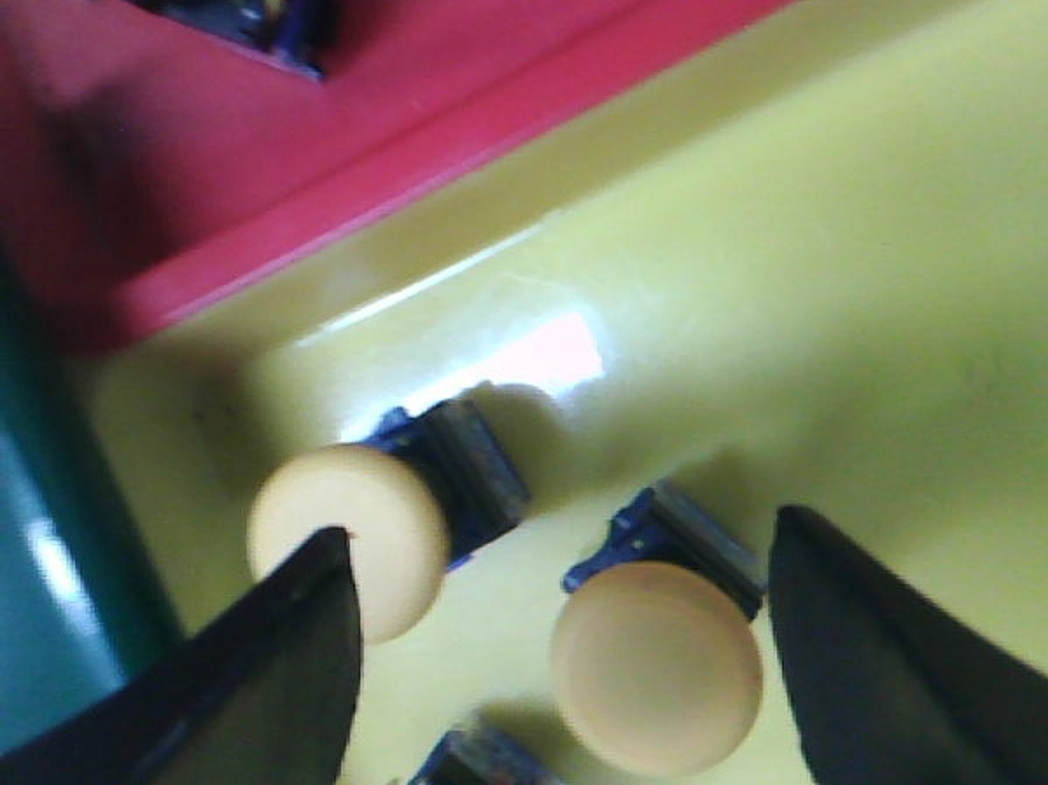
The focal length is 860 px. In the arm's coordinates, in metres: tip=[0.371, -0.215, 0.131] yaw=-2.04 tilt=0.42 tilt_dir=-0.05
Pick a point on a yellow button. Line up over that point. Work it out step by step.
Yellow button: at (655, 658)
Spot straight below the gripper: (640, 493)
Offset right in the picture ≈ 0.008 m
Offset up in the picture ≈ -0.021 m
Picture right, in the arm's axes = (cos(yaw), sin(yaw)) = (cos(-2.04), sin(-2.04)) = (-0.452, -0.892)
Picture up, in the arm's axes = (-sin(yaw), cos(yaw)) = (0.892, -0.452)
Move = offset right × picture right + offset up × picture up = 0.008 × (-0.452, -0.892) + (-0.021) × (0.892, -0.452) = (-0.022, 0.002) m
Target = tip + move = (0.371, -0.215) + (-0.022, 0.002) = (0.349, -0.213) m
Distance to move = √((-0.022)² + 0.002²) = 0.022 m
Already lined up (within 0.02 m)? 0.022 ≥ 0.02, so no
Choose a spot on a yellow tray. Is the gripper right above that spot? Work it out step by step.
Yellow tray: at (810, 273)
Spot straight below the gripper: (640, 493)
Offset right in the picture ≈ 0.042 m
Offset up in the picture ≈ 0.052 m
Picture right, in the arm's axes = (cos(yaw), sin(yaw)) = (cos(-2.04), sin(-2.04)) = (-0.452, -0.892)
Picture up, in the arm's axes = (-sin(yaw), cos(yaw)) = (0.892, -0.452)
Move = offset right × picture right + offset up × picture up = 0.042 × (-0.452, -0.892) + 0.052 × (0.892, -0.452) = (0.027, -0.061) m
Target = tip + move = (0.371, -0.215) + (0.027, -0.061) = (0.398, -0.276) m
Distance to move = √(0.027² + (-0.061)²) = 0.067 m
Lined up (within 0.02 m)? 0.067 ≥ 0.02, so no
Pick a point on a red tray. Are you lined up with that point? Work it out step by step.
Red tray: at (177, 168)
Spot straight below the gripper: (640, 493)
Offset right in the picture ≈ -0.127 m
Offset up in the picture ≈ 0.088 m
Picture right, in the arm's axes = (cos(yaw), sin(yaw)) = (cos(-2.04), sin(-2.04)) = (-0.452, -0.892)
Picture up, in the arm's axes = (-sin(yaw), cos(yaw)) = (0.892, -0.452)
Move = offset right × picture right + offset up × picture up = -0.127 × (-0.452, -0.892) + 0.088 × (0.892, -0.452) = (0.136, 0.074) m
Target = tip + move = (0.371, -0.215) + (0.136, 0.074) = (0.507, -0.141) m
Distance to move = √(0.136² + 0.074²) = 0.155 m
Lined up (within 0.02 m)? 0.155 ≥ 0.02, so no
